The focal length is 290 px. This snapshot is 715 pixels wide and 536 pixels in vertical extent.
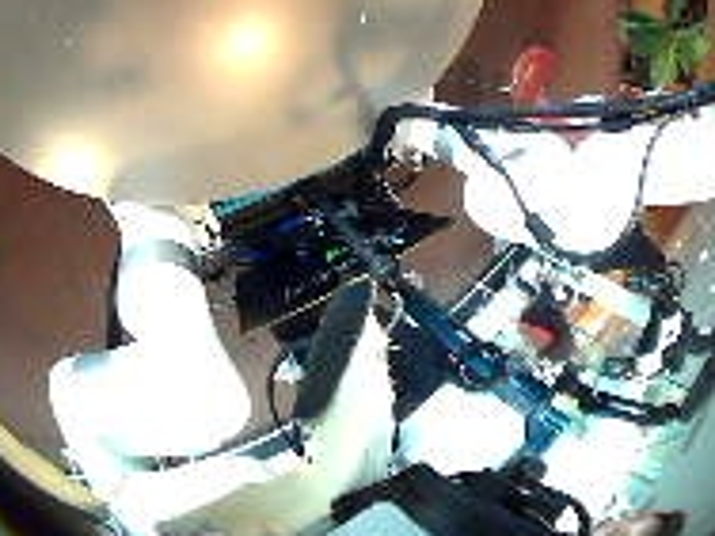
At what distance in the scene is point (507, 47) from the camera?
1.35m

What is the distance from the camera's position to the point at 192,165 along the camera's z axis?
0.29 meters

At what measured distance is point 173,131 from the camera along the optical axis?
25.7cm

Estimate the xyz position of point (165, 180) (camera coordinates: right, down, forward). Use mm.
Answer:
(-219, -75, 291)

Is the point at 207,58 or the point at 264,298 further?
the point at 264,298

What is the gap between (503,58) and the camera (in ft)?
4.60

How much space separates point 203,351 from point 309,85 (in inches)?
11.67

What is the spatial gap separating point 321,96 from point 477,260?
3.09 m

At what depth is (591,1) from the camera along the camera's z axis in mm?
1548

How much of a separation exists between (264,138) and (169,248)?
0.541 ft

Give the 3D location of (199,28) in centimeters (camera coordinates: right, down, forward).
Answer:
(-16.8, -20.7, 19.4)

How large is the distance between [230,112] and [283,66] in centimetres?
8.0

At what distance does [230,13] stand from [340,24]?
13.3cm

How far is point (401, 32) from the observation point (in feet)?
0.96

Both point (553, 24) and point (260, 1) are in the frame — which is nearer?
point (260, 1)

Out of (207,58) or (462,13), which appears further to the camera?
(462,13)

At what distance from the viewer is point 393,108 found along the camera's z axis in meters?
0.33

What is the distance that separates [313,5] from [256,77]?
10.7 cm

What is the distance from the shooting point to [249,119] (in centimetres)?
28.8

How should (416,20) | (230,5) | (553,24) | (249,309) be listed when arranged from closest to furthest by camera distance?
(230,5)
(416,20)
(249,309)
(553,24)

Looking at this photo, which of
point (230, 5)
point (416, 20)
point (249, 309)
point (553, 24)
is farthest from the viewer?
point (553, 24)

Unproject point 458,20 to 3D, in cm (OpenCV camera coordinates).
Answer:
(16.3, -37.8, 32.0)

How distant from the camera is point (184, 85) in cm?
22.9
